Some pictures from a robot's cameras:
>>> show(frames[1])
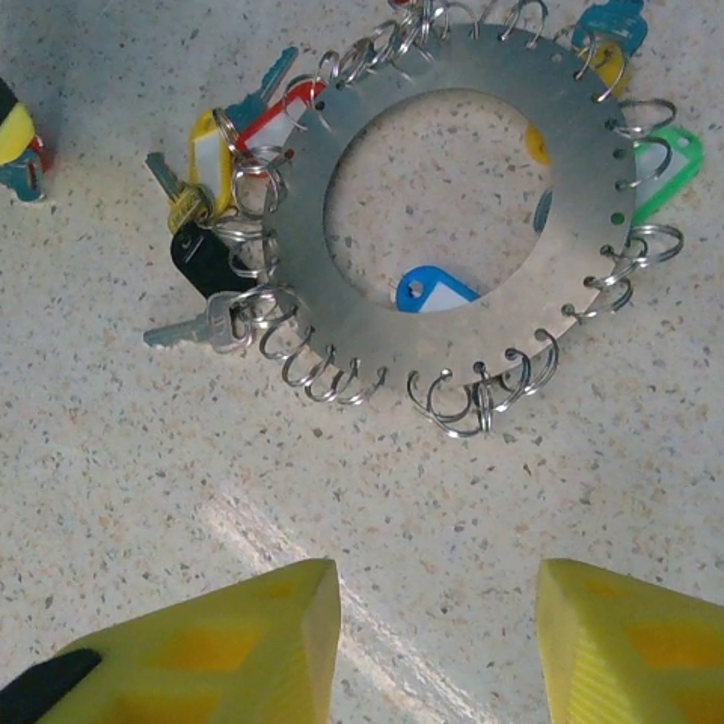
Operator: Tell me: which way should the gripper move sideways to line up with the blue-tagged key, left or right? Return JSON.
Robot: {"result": "left"}
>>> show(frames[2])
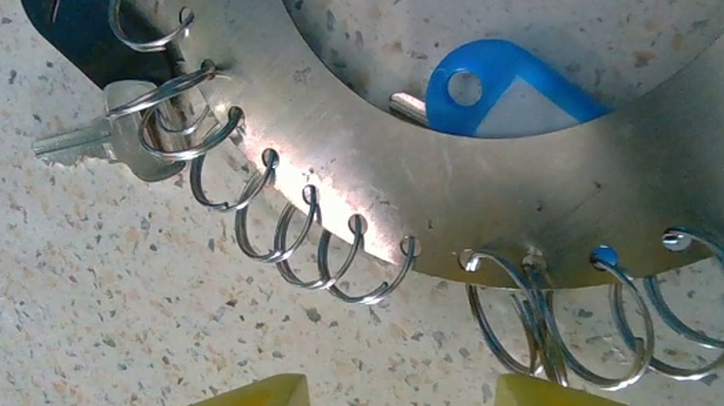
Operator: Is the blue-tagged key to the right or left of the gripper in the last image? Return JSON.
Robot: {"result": "right"}
